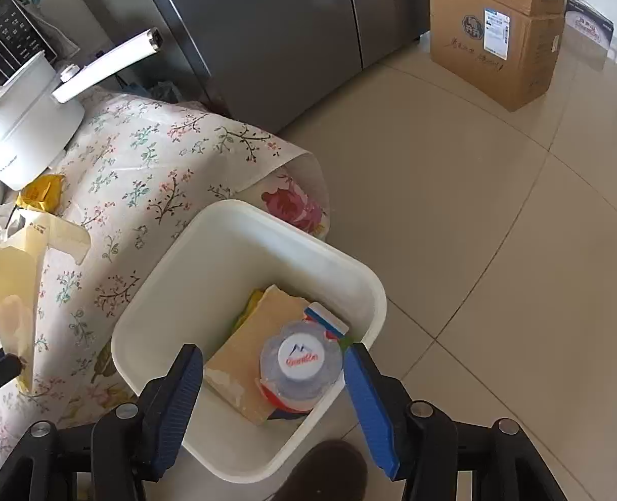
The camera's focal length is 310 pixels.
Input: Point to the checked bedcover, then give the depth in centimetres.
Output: I can't see the checked bedcover here.
